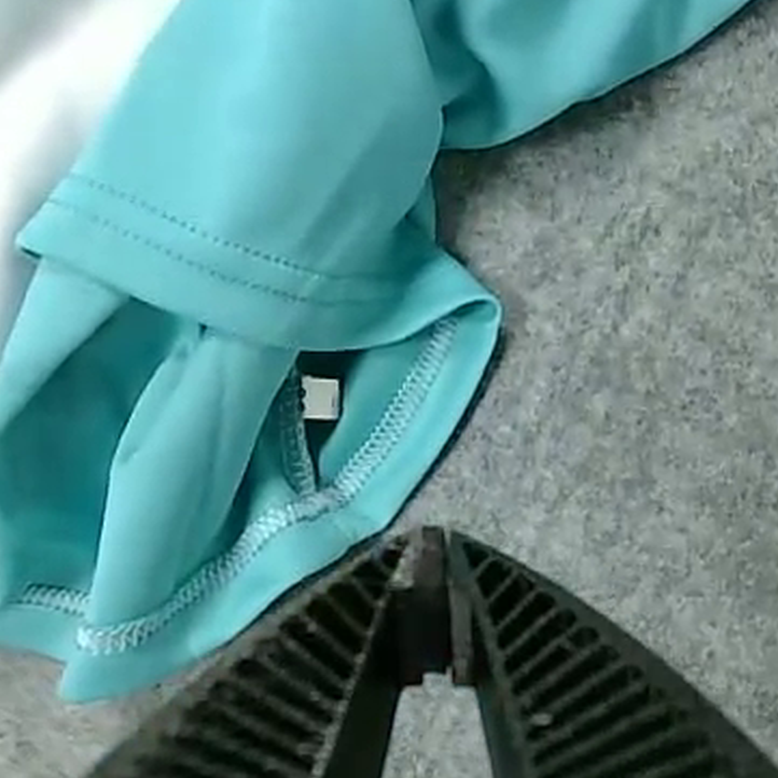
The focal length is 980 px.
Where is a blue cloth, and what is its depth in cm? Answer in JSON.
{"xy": [238, 229], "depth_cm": 19.7}
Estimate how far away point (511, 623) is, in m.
0.109
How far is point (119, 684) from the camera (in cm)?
21.6
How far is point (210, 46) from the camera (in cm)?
19.6
